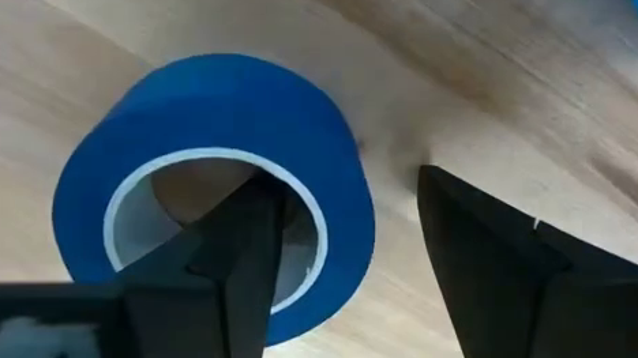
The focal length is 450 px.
Query: fingertips—the blue tape roll distance?
(A) 1.9 in
(B) 1.2 in
(C) 0.7 in
Result: (A) 1.9 in
